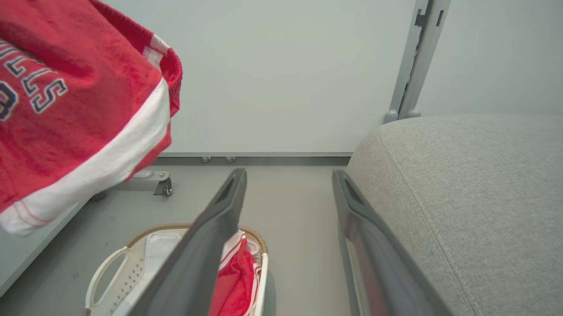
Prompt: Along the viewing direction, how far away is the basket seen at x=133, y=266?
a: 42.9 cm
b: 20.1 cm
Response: a

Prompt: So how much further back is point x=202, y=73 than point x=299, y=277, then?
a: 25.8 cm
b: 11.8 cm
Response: b

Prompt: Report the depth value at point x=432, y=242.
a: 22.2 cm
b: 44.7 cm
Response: a

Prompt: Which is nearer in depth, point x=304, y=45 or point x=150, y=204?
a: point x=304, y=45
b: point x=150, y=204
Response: a

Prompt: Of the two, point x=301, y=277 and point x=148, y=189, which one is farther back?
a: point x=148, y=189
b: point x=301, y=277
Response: a

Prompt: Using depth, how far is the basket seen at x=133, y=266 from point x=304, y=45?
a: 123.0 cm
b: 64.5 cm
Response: b

